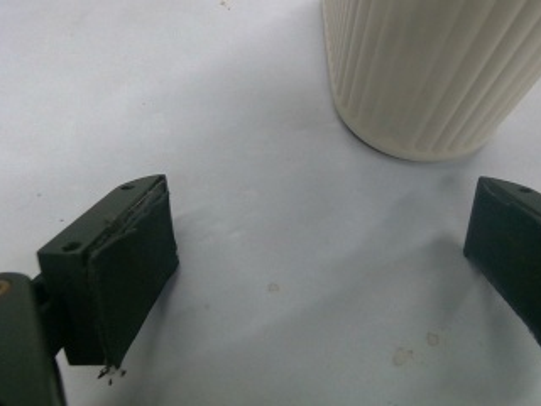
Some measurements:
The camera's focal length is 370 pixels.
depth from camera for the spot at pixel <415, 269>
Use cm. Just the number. 10.3
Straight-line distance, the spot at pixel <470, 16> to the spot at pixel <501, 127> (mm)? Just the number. 66
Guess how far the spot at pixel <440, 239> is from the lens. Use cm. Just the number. 10.6
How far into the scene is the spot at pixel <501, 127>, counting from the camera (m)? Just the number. 0.120
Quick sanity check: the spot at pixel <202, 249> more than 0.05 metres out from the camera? yes
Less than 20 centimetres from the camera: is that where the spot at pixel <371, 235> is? yes
